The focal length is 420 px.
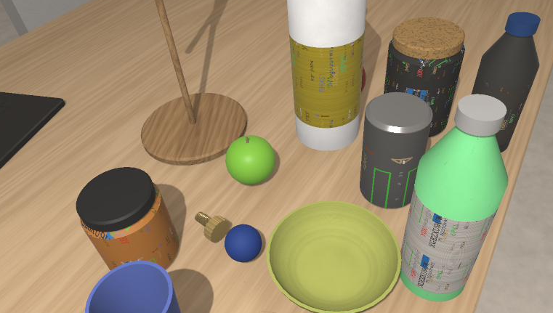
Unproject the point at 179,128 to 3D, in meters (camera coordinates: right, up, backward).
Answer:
(-0.141, 0.041, -0.611)

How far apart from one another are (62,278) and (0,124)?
34.3cm

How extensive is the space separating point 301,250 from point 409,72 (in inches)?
9.63

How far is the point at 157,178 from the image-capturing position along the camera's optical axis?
0.559 meters

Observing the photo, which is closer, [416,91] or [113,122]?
[416,91]

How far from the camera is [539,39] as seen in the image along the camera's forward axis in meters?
0.725

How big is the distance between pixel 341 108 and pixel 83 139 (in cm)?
39.1

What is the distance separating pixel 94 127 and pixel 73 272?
26.6 cm

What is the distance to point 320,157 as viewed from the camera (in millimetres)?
561

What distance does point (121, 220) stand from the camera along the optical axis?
15.01 inches

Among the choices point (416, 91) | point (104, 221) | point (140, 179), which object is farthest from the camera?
point (416, 91)

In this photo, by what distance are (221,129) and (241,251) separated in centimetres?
22.3

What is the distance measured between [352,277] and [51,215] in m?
0.378

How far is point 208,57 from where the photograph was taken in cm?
78.1

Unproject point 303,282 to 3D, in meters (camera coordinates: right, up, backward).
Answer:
(0.027, -0.128, -0.426)

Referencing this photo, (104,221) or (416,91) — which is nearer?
(104,221)

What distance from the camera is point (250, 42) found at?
809 mm

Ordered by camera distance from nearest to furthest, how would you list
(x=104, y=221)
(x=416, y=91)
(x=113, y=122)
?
(x=104, y=221) < (x=416, y=91) < (x=113, y=122)

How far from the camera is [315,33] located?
0.455 meters

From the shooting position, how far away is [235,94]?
68.7 centimetres

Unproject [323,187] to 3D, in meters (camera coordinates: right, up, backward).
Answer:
(0.059, -0.038, -0.523)

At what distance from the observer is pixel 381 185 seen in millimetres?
464

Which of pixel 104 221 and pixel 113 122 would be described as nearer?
pixel 104 221
